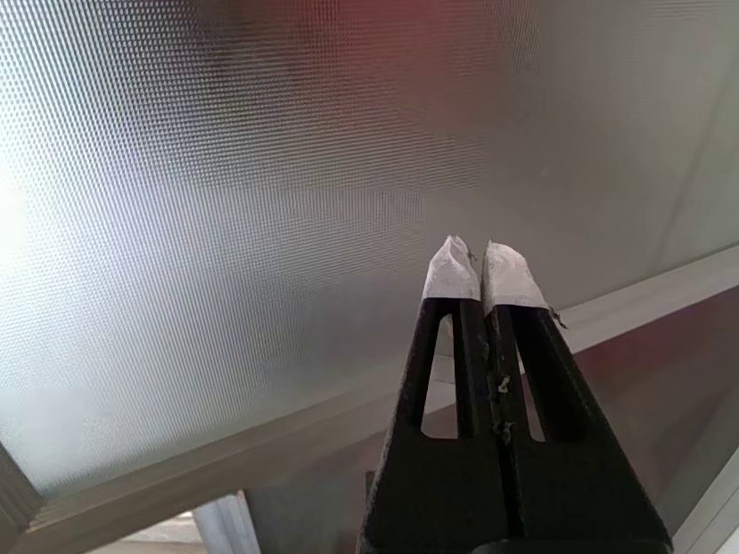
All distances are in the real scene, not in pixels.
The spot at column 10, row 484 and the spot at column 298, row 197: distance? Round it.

0.12 metres.

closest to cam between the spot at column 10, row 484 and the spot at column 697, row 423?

The spot at column 10, row 484.

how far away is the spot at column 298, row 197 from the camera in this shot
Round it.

0.18 metres.

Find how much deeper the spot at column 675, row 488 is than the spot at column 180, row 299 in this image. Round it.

0.44 metres.

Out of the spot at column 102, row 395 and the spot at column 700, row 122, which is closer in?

The spot at column 102, row 395.

